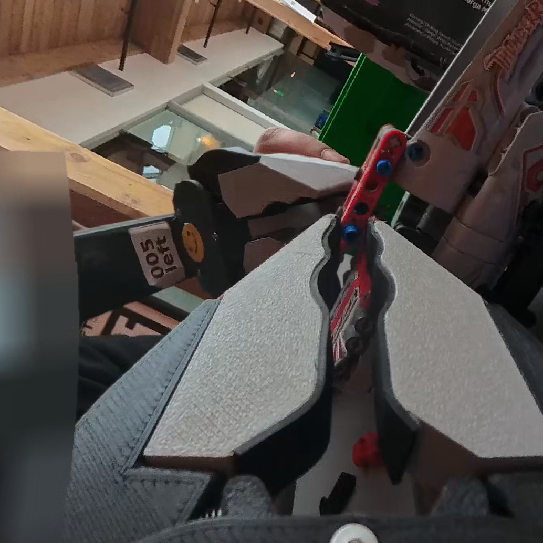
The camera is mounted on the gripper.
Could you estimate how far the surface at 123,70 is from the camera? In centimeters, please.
502.0 centimeters, roughly.

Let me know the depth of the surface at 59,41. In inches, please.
It's about 182.8 inches away.

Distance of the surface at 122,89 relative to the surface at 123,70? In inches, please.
~20.5 inches

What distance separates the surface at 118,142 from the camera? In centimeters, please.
About 426.4 centimeters.

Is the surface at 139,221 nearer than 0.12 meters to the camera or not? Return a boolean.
False

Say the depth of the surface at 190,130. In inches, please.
Somewhere near 191.7 inches.

